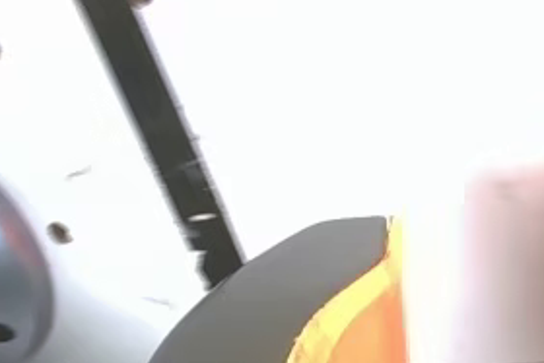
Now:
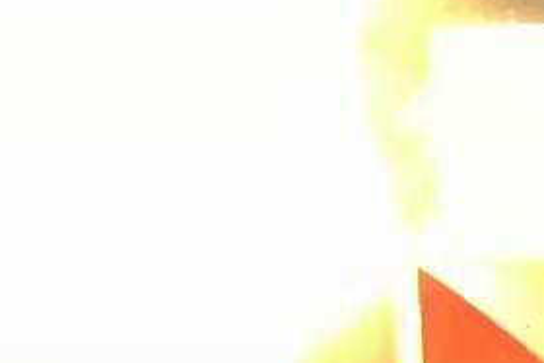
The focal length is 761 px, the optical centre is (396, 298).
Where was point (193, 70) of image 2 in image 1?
out of view
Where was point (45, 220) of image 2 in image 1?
[480, 230]
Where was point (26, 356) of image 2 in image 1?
[440, 360]
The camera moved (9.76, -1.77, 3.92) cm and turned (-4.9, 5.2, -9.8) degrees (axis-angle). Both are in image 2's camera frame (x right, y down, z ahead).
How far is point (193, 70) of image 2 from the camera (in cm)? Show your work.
Match in image 1: out of view, so can't triangulate
Estimated depth ≈ 15.5 cm
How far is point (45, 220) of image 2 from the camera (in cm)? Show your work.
Match in image 1: (480, 230)
Lens distortion: small
With the camera's turn undone = (480, 230) rotated by (4.9, -5.2, 9.8) degrees = (427, 174)
Parallax in x = 427 - 45 = 382 px
Pixels from centre = 427 - 396 = 31 px
Depth = (focal length * move right - pixels from centre * move ahead) / parallax = (761 * 9.76 - 31 * 3.92) / 382 = (7427.36 - 121.52) / 382 = 7305.84 / 382 = 19.1 cm
